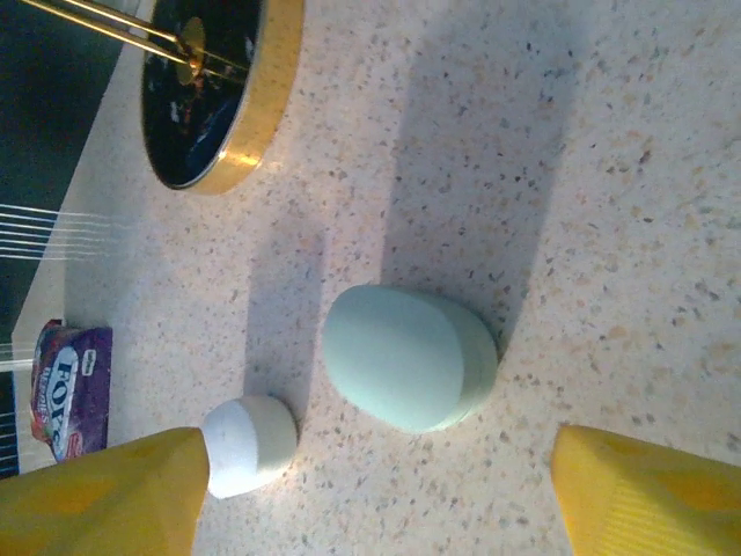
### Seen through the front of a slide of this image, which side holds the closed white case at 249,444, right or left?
Left

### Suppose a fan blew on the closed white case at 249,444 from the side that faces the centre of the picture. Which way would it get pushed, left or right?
Left

